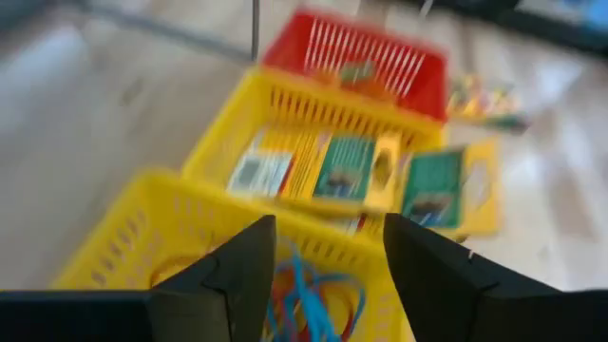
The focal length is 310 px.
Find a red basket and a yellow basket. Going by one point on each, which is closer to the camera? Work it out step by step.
Red basket: pixel (321, 42), depth ~ 32.0 cm
Yellow basket: pixel (172, 218), depth ~ 18.6 cm
Depths: 18.6 < 32.0
Closer: yellow basket
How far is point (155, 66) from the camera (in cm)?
30.7
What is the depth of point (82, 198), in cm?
21.2
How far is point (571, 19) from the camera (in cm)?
50.6
